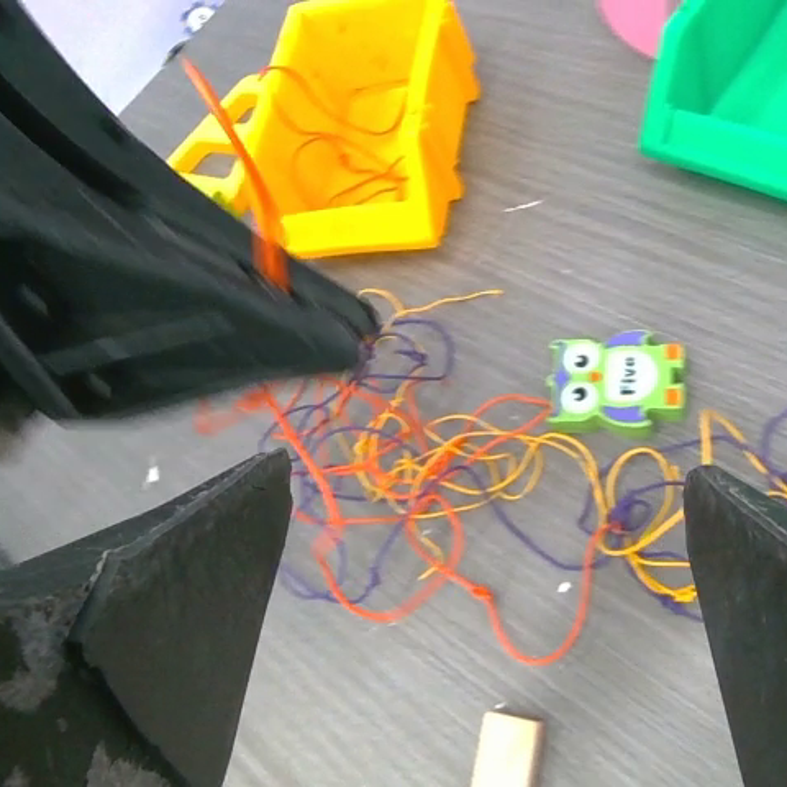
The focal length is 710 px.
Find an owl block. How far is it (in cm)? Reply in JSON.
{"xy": [617, 386], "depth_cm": 36.1}
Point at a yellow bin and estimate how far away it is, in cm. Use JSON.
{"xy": [351, 110], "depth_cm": 53.7}
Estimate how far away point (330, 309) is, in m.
0.19
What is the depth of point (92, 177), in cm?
16.6
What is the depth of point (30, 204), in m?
0.15
